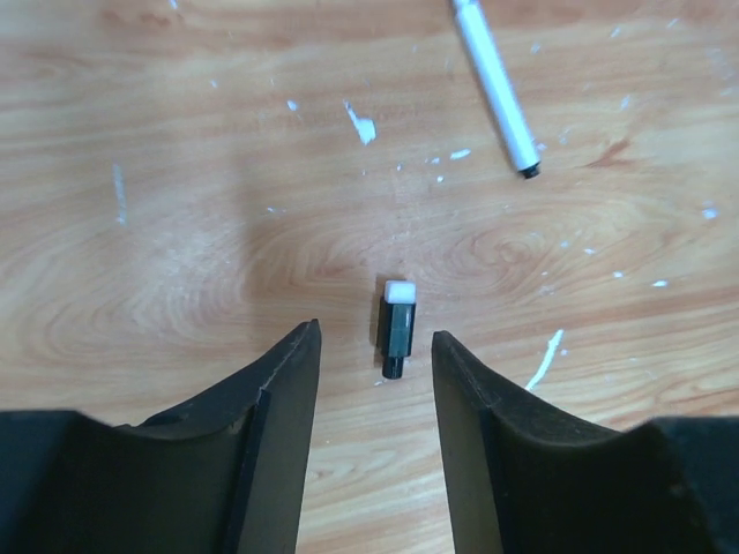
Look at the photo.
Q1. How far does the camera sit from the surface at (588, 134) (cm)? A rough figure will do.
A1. 20 centimetres, roughly.

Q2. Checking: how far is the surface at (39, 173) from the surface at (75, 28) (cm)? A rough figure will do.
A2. Roughly 5 centimetres.

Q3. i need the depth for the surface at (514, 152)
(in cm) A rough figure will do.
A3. It's 19 centimetres away.

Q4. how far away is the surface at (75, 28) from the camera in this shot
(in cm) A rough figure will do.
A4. 15 centimetres from the camera.

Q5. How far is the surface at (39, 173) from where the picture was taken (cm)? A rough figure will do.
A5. That's 16 centimetres.

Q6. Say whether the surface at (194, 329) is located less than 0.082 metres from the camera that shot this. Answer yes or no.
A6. no

